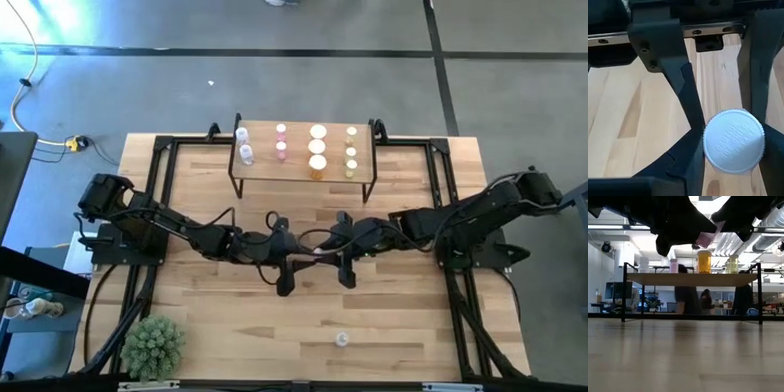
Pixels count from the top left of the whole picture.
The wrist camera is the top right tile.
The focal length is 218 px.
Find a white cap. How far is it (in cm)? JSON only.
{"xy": [735, 141], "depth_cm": 9.2}
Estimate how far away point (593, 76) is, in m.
0.433
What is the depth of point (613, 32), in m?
0.135
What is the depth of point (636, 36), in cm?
12.1
